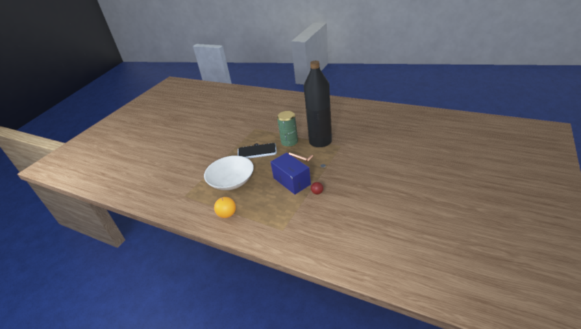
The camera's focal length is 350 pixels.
**Question:** Report the depth value at the ball near (316, 188).
**Answer:** Estimated at 1082mm.

**Question:** Is the point at (296, 141) nearer to the point the photo was taken from than the box near (290, 173)? (Y/N)
**Answer:** N

**Question:** Kindly provide the distance between the ball near (316, 188) and the bottle near (318, 107).
**Answer:** Approximately 293mm.

